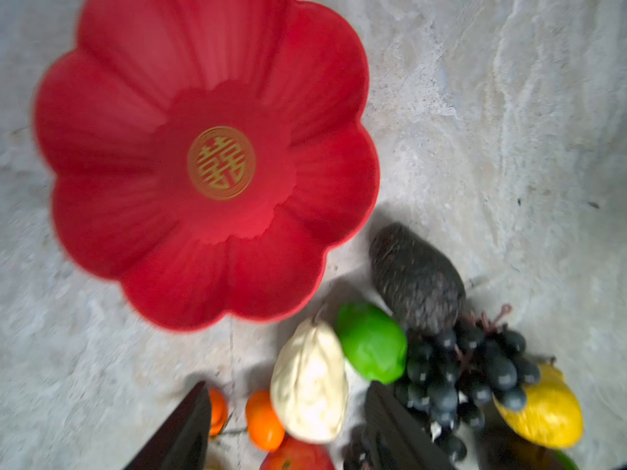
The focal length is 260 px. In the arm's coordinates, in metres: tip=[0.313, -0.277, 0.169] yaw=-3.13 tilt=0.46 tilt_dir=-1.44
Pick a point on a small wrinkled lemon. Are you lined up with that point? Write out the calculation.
Small wrinkled lemon: at (549, 423)
Where the gripper would land: (292, 314)
Error right in the image ≈ 0.184 m
Error up in the image ≈ -0.072 m
Image right, in the arm's axes = (cos(yaw), sin(yaw)) = (cos(-3.13), sin(-3.13)) = (-1.000, -0.012)
Image up, in the arm's axes = (-sin(yaw), cos(yaw)) = (0.012, -1.000)
Move = error right × image right + error up × image up = 0.184 × (-1.000, -0.012) + (-0.072) × (0.012, -1.000) = (-0.185, 0.070) m
New position = tip + move = (0.313, -0.277) + (-0.185, 0.070) = (0.128, -0.207) m
Length of the move = √((-0.185)² + 0.070²) = 0.198 m
Lined up (within 0.02 m)? 0.198 ≥ 0.02, so no
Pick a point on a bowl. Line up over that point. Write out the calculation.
Bowl: at (204, 142)
Where the gripper would land: (292, 314)
Error right in the image ≈ -0.079 m
Error up in the image ≈ 0.134 m
Image right, in the arm's axes = (cos(yaw), sin(yaw)) = (cos(-3.13), sin(-3.13)) = (-1.000, -0.012)
Image up, in the arm's axes = (-sin(yaw), cos(yaw)) = (0.012, -1.000)
Move = error right × image right + error up × image up = -0.079 × (-1.000, -0.012) + 0.134 × (0.012, -1.000) = (0.081, -0.133) m
New position = tip + move = (0.313, -0.277) + (0.081, -0.133) = (0.394, -0.410) m
Length of the move = √(0.081² + (-0.133)²) = 0.156 m
Lined up already (within 0.02 m)? 0.156 ≥ 0.02, so no
